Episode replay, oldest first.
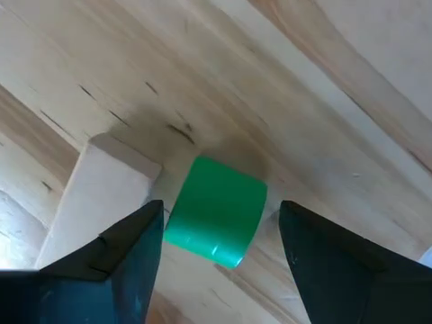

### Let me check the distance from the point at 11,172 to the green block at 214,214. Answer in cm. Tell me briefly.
About 10.0 cm.

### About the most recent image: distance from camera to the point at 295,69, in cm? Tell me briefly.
Depth: 10.3 cm.

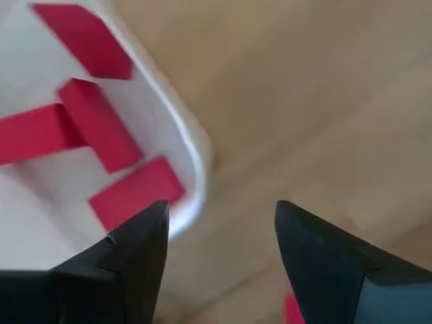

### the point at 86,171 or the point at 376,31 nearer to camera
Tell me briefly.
That's the point at 376,31.

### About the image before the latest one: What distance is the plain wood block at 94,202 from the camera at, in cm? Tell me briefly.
Its depth is about 11.4 cm.

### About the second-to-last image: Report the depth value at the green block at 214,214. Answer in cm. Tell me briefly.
Looks like 10.0 cm.

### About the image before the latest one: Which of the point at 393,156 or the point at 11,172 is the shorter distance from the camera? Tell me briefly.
The point at 393,156, it seems.

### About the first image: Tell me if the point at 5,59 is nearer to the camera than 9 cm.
No.

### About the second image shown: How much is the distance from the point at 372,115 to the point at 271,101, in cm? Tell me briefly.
Close to 5.9 cm.

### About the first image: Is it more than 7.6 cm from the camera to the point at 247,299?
Yes.

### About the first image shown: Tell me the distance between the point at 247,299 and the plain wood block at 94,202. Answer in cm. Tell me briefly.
Looks like 8.1 cm.

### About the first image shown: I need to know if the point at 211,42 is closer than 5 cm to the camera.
No.

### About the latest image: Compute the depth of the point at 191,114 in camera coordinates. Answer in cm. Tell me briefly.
The depth is 19.4 cm.

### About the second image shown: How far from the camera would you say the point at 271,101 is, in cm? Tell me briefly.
18.5 cm, roughly.

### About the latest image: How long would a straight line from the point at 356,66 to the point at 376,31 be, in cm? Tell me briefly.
Around 2.1 cm, point to point.

